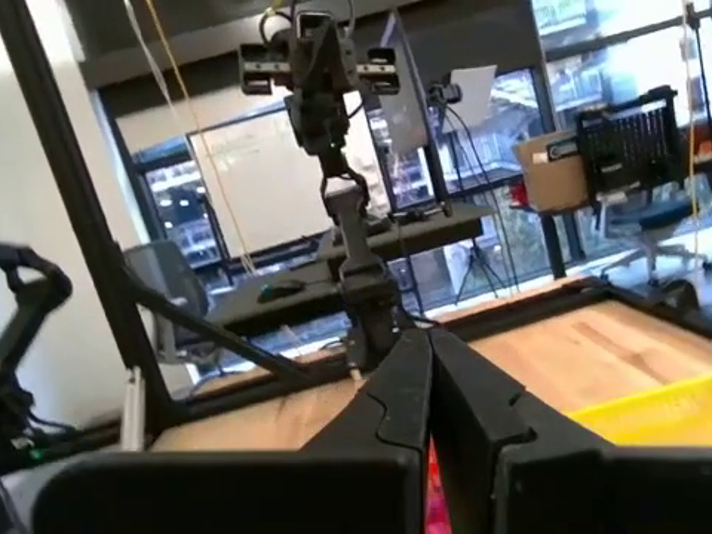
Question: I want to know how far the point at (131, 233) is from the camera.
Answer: Around 3.49m.

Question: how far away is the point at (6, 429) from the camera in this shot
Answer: It's 0.76m away.

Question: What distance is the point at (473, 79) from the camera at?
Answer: Its depth is about 3.11m.

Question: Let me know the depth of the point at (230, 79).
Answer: The point at (230, 79) sits about 3.46m away.

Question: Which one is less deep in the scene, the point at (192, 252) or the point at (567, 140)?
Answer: The point at (567, 140) is closest.

